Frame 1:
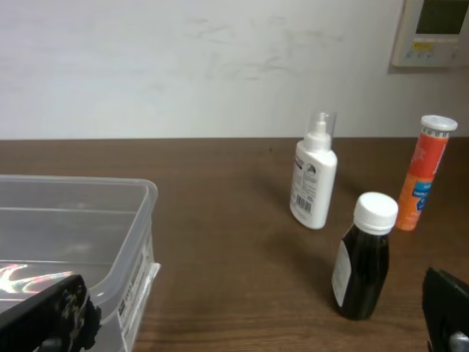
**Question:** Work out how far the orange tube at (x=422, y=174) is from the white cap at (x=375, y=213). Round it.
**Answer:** 16 centimeters

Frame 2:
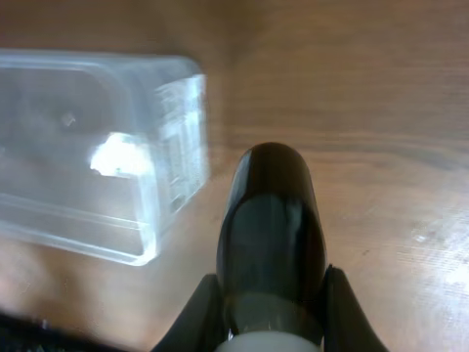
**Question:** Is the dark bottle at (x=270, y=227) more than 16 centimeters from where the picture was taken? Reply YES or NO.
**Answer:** NO

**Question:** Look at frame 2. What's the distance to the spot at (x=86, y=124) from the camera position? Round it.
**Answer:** 32 centimeters

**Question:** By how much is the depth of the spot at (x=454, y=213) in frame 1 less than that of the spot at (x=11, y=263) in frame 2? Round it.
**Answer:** 8 centimeters

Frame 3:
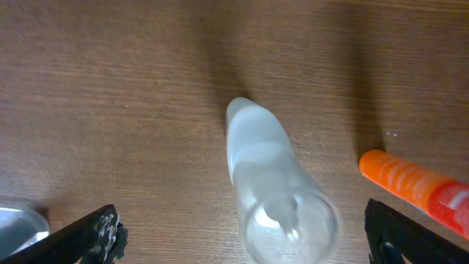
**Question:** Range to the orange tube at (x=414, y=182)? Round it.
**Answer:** 16 centimeters

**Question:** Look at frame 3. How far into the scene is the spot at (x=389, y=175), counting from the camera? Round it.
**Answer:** 18 centimeters

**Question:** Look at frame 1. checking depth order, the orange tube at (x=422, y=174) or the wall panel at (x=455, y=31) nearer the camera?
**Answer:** The orange tube

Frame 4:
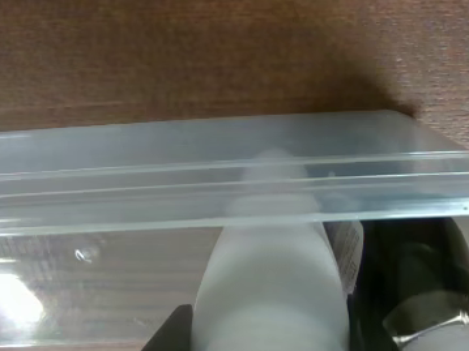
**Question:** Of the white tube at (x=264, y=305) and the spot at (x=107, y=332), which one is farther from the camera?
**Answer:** The spot at (x=107, y=332)

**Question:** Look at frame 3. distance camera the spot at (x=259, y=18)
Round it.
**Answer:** 19 centimeters

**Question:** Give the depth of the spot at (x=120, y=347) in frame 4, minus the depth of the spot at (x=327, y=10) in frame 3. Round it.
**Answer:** 3 centimeters

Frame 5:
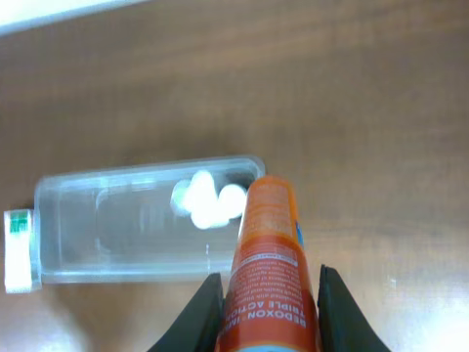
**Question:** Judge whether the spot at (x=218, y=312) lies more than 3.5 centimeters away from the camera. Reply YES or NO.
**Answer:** YES

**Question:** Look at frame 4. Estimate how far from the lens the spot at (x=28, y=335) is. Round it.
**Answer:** 22 centimeters

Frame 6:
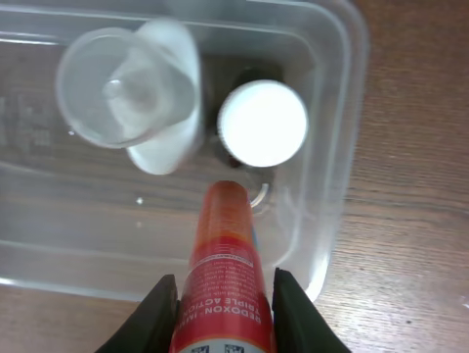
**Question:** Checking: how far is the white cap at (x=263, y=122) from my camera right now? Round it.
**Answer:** 11 centimeters

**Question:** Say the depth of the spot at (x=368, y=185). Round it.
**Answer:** 23 centimeters

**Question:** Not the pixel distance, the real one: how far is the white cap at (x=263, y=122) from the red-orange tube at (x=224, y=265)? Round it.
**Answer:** 5 centimeters

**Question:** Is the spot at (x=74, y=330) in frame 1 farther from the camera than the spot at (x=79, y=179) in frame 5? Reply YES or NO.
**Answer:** NO

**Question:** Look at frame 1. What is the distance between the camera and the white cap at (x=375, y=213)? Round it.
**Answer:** 23 centimeters

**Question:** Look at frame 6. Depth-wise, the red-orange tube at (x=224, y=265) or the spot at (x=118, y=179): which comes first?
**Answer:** The red-orange tube at (x=224, y=265)

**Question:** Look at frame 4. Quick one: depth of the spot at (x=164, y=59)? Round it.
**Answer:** 17 centimeters

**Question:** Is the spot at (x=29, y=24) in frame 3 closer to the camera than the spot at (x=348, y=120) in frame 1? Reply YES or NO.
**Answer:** YES

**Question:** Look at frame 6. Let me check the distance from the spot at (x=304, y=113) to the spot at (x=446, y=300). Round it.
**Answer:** 23 centimeters

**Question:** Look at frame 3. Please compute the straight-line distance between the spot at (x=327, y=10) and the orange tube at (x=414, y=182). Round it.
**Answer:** 14 centimeters

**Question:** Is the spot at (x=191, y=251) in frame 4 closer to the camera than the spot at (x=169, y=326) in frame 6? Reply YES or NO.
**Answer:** NO

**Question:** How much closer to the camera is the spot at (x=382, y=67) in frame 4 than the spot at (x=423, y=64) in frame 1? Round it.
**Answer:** 42 centimeters

